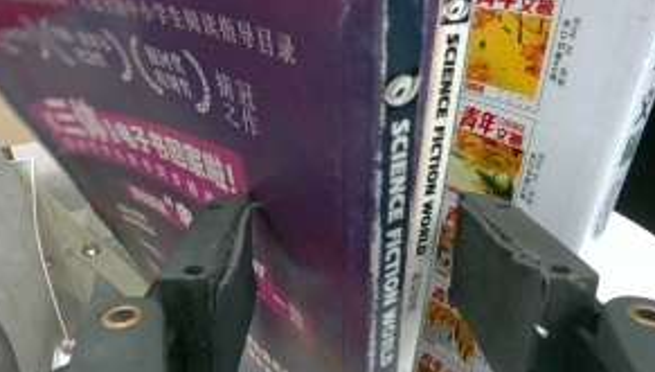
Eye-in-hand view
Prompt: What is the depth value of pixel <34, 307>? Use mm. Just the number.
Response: 223

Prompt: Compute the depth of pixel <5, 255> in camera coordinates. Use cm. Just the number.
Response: 21.4

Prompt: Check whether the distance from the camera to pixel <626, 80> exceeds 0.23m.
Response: no

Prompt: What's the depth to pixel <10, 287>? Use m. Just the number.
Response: 0.212

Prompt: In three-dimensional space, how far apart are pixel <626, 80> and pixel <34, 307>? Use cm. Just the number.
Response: 24.8

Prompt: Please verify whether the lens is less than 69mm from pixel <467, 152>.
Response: no

